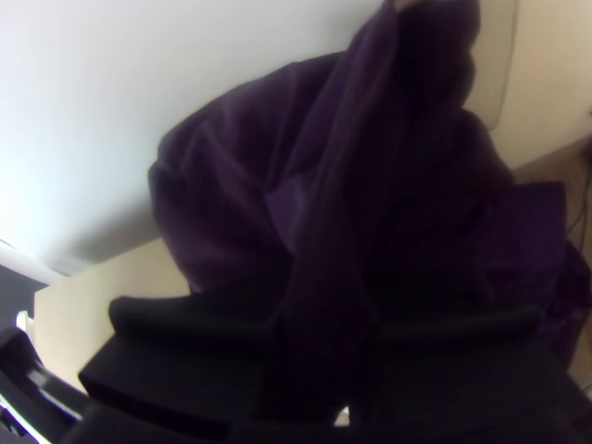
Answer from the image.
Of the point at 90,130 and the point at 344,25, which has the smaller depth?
That's the point at 344,25.
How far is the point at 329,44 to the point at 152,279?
~0.440 m
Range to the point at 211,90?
Approximately 0.407 m.
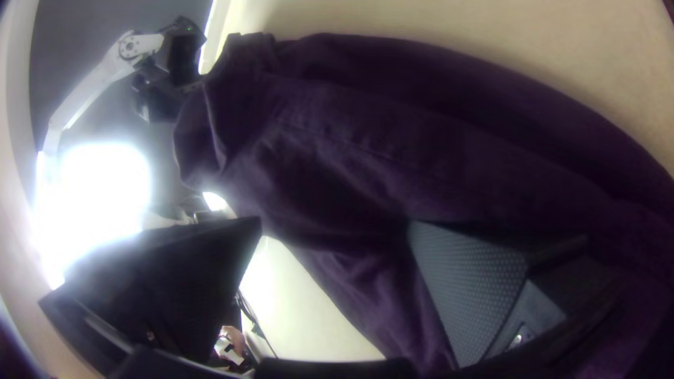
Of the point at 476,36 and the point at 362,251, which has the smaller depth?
That's the point at 476,36.
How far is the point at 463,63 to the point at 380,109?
~0.034 m
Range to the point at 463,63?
Approximately 0.065 m.
